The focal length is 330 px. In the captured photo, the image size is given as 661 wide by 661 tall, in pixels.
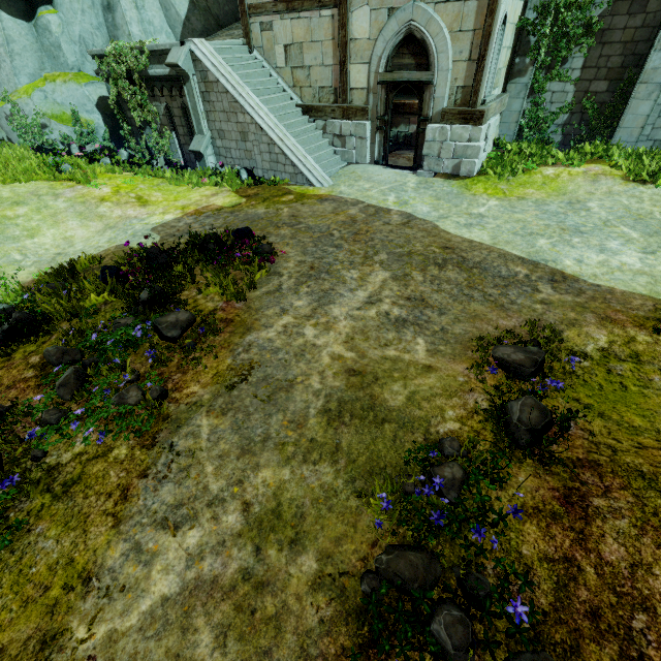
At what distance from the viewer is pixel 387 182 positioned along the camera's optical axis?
1087 cm

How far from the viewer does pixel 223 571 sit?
9.38ft

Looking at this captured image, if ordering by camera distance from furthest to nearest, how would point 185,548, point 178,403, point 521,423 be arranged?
point 178,403, point 521,423, point 185,548

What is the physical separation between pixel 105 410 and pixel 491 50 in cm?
1205

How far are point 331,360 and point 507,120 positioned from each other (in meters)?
13.0

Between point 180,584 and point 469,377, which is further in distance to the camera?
point 469,377

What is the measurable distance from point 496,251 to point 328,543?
646 cm

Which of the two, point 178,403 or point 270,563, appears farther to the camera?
point 178,403

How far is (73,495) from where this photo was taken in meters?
3.42

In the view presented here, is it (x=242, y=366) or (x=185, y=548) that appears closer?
(x=185, y=548)

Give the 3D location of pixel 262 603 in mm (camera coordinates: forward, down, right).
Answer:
(2682, 2217, -549)

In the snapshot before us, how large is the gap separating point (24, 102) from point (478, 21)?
1796 cm

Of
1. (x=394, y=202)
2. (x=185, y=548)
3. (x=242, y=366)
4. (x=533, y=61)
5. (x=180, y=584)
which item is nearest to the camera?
(x=180, y=584)

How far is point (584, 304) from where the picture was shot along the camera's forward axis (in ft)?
18.5

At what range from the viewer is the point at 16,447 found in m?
3.88

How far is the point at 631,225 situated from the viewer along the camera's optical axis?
302 inches

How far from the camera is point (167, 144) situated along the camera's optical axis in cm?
1345

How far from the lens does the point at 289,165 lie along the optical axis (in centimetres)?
1088

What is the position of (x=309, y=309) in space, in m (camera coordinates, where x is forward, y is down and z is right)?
(5.72, -0.37, -0.37)

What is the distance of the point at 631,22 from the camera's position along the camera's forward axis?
10008mm

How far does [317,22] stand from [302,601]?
1426 centimetres

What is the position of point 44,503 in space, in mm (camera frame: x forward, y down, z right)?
(3369, 1764, -2911)

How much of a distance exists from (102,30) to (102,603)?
20747 mm
